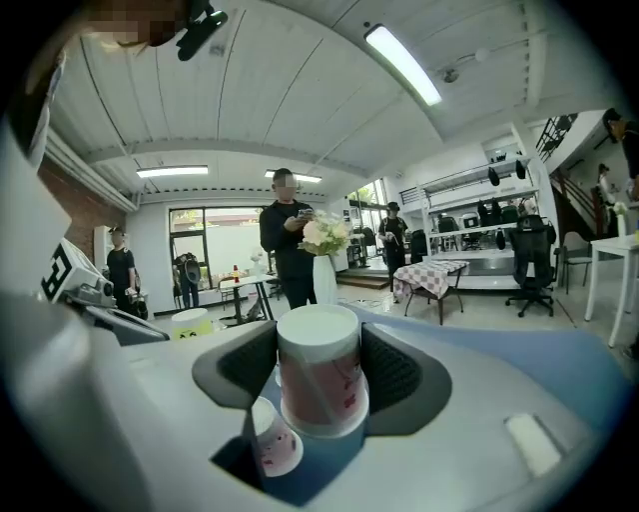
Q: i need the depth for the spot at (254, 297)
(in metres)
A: 3.413 metres
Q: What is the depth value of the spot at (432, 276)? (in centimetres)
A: 131.3 centimetres
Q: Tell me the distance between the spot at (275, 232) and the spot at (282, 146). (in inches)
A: 82.5 inches
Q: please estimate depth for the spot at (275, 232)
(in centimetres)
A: 107.0 centimetres
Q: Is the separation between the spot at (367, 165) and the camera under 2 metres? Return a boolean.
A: false
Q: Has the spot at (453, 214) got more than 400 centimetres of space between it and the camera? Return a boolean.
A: false
